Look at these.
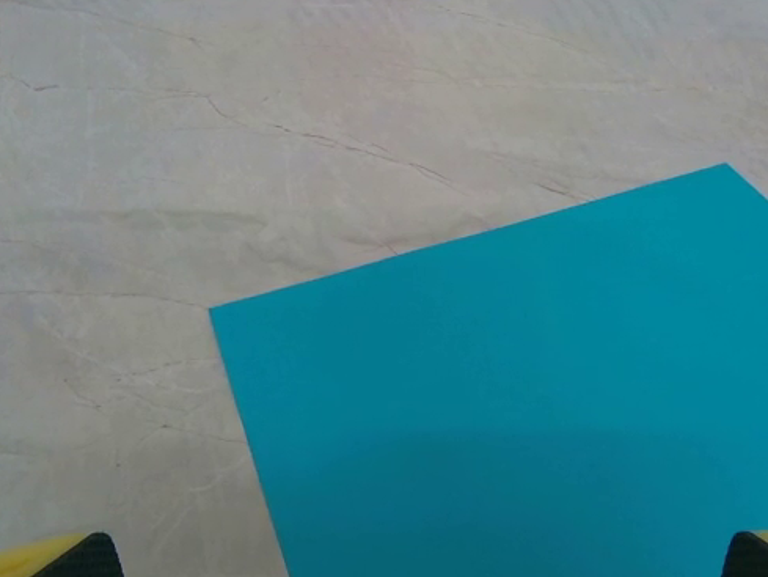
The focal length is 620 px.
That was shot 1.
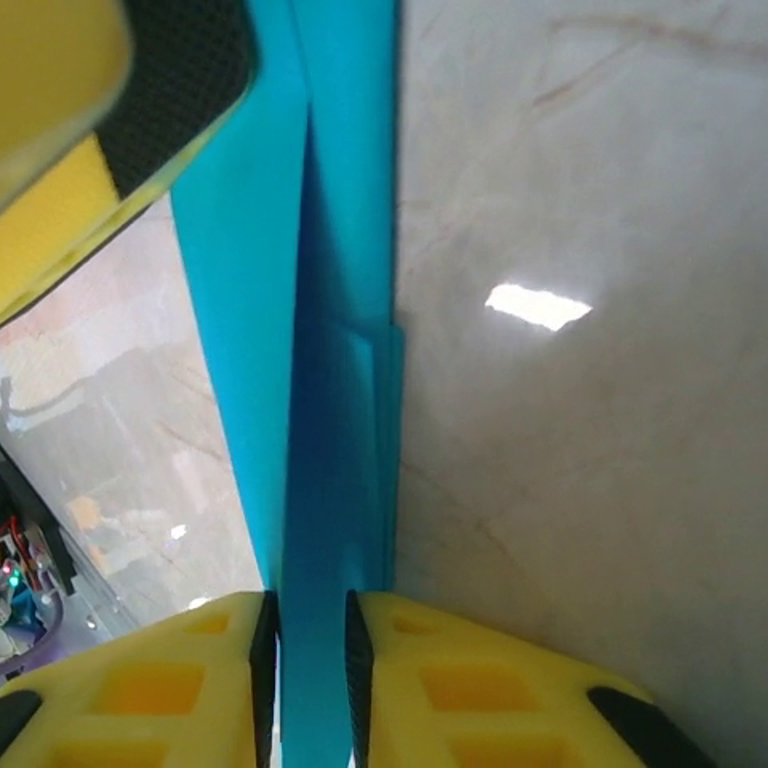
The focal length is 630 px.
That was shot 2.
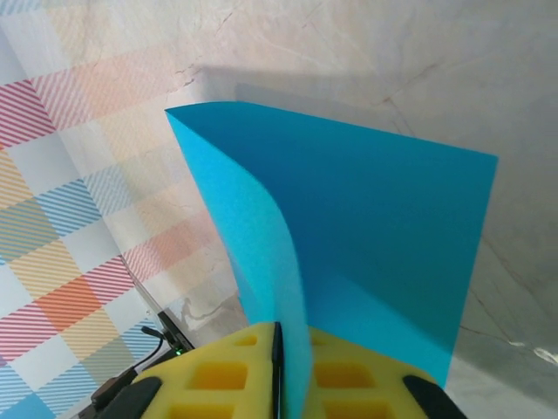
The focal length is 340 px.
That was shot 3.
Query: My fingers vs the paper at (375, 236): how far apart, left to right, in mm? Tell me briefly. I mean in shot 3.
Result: For the paper at (375, 236): 21 millimetres to the right.
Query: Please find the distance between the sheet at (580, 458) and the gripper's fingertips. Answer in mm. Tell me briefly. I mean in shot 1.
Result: My estimate: 80 millimetres.
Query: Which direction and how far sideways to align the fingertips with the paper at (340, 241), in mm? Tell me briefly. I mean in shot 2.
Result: 3 millimetres to the right, roughly.
